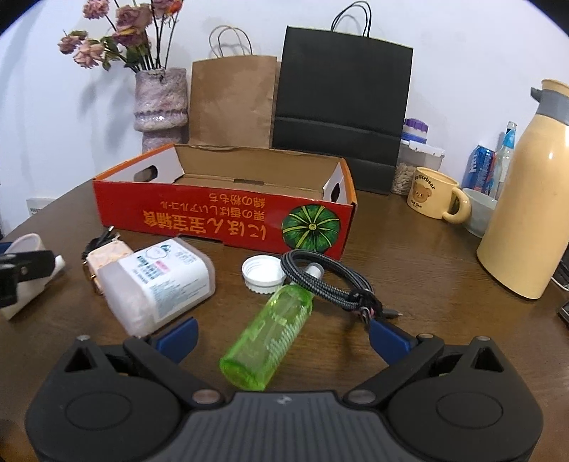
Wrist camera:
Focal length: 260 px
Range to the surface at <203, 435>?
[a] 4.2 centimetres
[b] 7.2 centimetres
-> [a]
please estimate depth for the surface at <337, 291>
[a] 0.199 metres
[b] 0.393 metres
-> [a]
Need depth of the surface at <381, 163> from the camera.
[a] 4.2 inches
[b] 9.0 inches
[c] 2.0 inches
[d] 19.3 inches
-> [d]
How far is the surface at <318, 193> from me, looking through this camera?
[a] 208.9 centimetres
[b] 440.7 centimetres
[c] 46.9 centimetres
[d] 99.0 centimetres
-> [c]
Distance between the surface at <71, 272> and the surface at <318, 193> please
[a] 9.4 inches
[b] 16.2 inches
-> [b]
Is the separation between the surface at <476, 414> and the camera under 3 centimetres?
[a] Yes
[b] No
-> [b]
